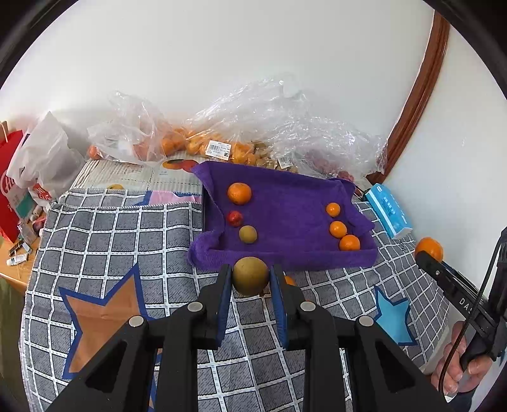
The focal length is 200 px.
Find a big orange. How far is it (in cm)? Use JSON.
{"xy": [238, 192], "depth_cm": 32.7}
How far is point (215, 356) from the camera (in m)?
0.173
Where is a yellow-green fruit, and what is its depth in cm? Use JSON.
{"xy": [250, 275], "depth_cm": 11.5}
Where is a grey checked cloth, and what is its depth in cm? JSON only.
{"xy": [90, 243], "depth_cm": 21.4}
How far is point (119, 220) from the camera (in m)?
0.257
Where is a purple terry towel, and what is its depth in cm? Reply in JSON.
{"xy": [285, 209], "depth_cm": 37.3}
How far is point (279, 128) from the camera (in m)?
0.432
